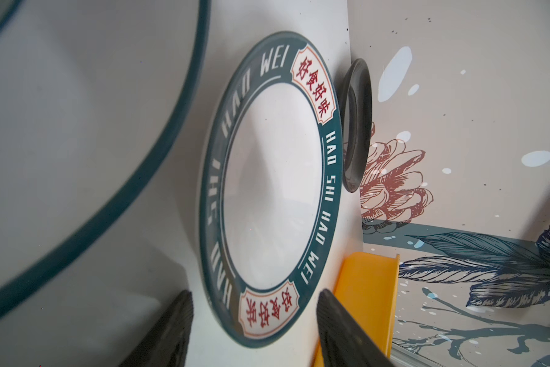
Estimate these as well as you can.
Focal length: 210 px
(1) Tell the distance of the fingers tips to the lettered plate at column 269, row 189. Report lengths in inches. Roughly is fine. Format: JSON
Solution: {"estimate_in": 3}
